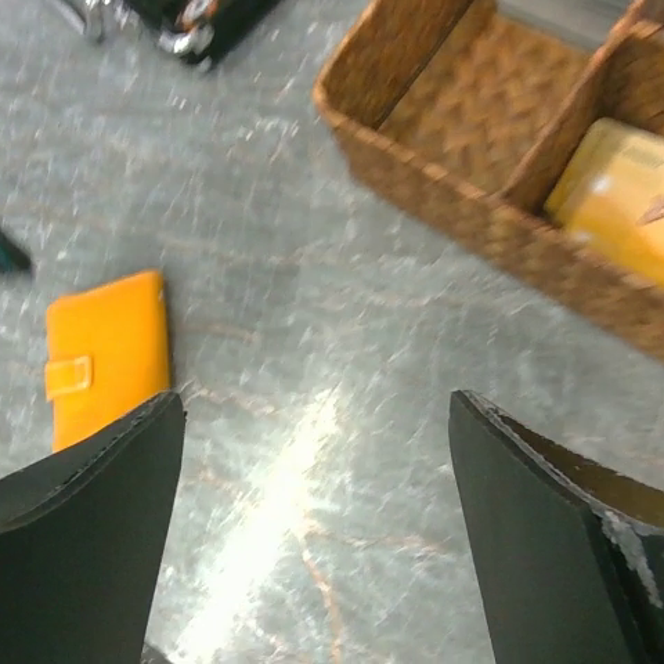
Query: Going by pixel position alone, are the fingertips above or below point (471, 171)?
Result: below
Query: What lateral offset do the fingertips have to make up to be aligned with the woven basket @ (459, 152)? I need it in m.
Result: 0.079 m to the right
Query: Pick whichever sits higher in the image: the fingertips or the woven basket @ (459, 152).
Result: the woven basket @ (459, 152)
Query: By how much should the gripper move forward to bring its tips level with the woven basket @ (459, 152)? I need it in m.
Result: 0.210 m
